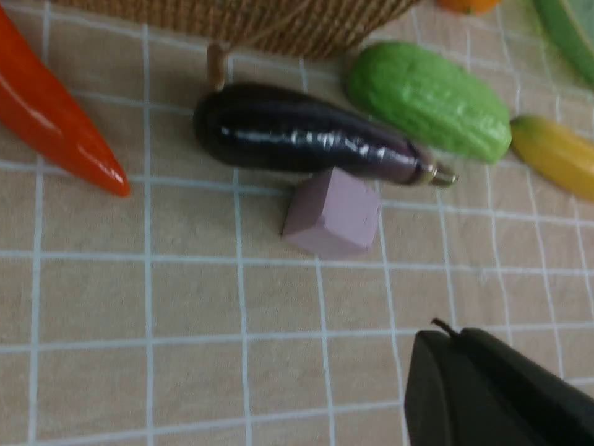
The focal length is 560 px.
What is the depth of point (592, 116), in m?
0.48
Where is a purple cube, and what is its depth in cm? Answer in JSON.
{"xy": [333, 214], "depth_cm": 27.3}
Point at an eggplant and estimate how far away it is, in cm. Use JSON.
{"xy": [310, 139], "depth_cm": 27.1}
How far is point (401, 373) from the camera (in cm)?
32.8
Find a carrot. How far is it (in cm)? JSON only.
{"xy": [5, 93], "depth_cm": 23.1}
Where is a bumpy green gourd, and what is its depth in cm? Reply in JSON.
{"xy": [426, 99], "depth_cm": 32.0}
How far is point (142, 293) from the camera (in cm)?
26.3
